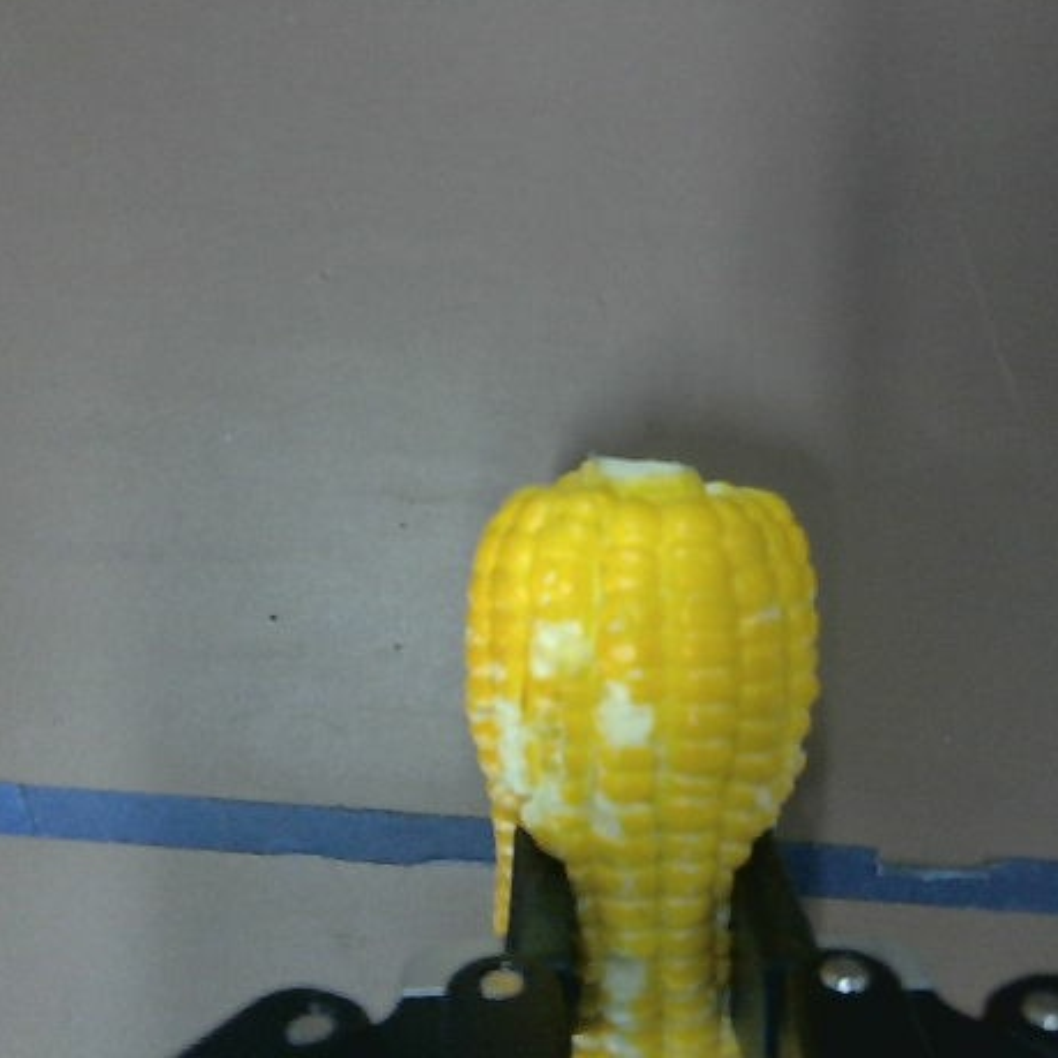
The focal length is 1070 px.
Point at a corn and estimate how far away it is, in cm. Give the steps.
Position in the image: (639, 641)
Opposite edges: (480, 758), (803, 758)
Apparent size = 803 - 480 = 323 px
Physical size ≈ 4.5 cm
Distance = focal length × physical size / apparent size = 1070 × 4.5 / 323 = 14.9 cm
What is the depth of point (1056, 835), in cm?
18.8
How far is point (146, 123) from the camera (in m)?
0.19
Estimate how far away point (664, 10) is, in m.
0.18
